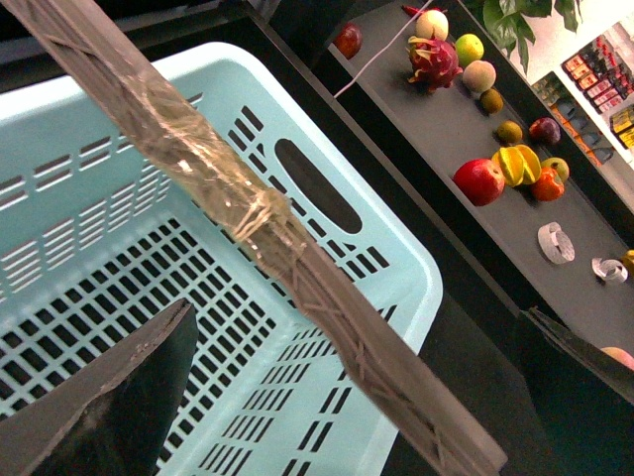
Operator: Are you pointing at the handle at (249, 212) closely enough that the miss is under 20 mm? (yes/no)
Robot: No
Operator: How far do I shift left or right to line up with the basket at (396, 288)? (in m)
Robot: right: 0.065
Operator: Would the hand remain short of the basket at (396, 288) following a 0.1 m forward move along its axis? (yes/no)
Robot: Yes
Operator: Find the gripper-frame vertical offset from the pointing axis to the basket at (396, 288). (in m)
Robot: down: 0.152
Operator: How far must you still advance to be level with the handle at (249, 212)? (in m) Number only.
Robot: 0.025
